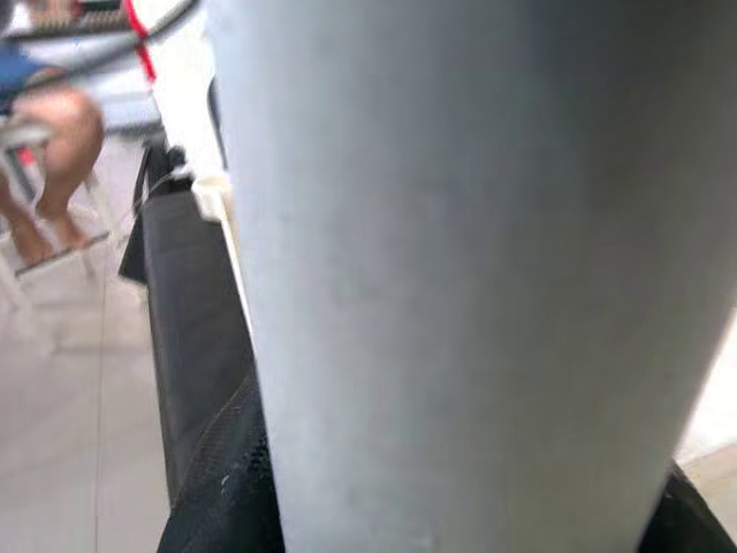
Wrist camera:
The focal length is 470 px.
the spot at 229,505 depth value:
59 millimetres
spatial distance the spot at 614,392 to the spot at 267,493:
45 millimetres
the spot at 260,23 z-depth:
43 millimetres
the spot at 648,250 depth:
44 millimetres
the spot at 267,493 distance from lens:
62 millimetres
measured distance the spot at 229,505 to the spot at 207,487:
4 millimetres
